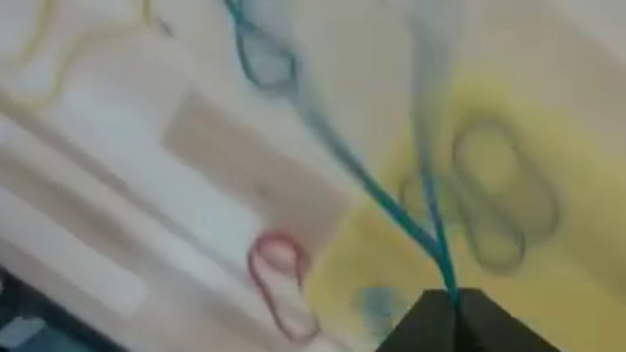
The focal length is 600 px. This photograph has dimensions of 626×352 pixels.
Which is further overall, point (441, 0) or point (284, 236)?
point (284, 236)

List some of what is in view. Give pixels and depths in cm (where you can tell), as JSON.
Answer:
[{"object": "thin blue rubber band", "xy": [354, 0]}, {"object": "translucent yellow bin", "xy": [613, 273], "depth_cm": 29.1}]

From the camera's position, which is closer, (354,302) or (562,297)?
(562,297)

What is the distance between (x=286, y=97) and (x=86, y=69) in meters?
0.106

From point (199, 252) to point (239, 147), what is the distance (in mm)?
73

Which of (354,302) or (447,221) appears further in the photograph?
(354,302)

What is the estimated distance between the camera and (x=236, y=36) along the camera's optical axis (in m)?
0.299

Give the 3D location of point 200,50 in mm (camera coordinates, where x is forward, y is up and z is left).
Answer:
(307, 61, 53)

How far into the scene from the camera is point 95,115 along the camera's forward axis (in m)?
0.338

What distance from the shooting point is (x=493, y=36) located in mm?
266

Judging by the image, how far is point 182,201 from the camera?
1.131ft

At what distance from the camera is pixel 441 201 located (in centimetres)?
30.2

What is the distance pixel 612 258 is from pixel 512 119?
0.298 ft

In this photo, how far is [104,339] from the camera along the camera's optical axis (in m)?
0.402

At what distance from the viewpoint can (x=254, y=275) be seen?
0.351 m

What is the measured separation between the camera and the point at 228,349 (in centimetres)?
37.9

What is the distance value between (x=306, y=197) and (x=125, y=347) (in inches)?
6.77

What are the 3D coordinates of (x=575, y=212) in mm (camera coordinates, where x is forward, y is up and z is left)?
(285, -18, -131)
